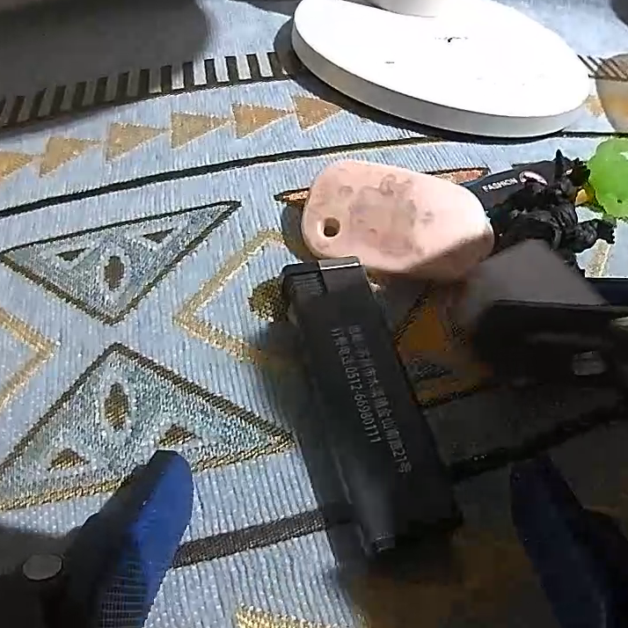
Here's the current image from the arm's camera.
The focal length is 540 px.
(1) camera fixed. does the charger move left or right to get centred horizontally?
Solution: left
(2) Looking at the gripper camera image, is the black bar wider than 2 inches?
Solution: no
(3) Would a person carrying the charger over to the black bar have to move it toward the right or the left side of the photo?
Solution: left
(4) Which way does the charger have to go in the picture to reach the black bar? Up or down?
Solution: down
